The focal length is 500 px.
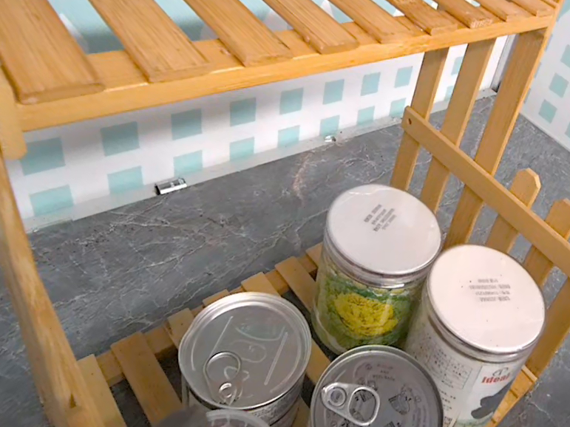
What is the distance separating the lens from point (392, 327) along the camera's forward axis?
0.36m

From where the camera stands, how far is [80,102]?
0.16 meters

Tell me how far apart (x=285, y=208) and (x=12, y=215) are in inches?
14.71

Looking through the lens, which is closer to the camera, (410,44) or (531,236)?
(410,44)

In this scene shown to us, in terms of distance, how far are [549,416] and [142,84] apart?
394 millimetres

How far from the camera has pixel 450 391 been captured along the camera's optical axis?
1.062 feet

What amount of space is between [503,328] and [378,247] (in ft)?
0.32

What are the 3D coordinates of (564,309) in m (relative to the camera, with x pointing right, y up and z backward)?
(0.206, -0.071, -0.338)

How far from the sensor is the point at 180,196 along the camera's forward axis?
0.54 metres

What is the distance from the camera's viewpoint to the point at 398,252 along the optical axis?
0.34 metres

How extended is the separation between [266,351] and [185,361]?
4.5 cm

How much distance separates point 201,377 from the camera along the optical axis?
31.8cm

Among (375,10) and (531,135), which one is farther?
(531,135)

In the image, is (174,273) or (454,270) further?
(174,273)

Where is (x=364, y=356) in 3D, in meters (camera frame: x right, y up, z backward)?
(0.050, -0.080, -0.306)

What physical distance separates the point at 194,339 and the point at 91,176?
0.867 feet

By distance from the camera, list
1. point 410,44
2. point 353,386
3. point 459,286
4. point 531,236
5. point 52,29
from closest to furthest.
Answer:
point 52,29
point 410,44
point 353,386
point 459,286
point 531,236

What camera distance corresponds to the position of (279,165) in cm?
58.7

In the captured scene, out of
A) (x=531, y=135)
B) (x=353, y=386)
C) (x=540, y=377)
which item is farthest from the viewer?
(x=531, y=135)

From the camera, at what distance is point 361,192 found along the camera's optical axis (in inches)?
14.98

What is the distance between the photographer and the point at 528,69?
0.30 m

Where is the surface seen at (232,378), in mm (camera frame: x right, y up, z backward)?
(-25, -89, -321)

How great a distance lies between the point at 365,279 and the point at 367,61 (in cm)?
16.7
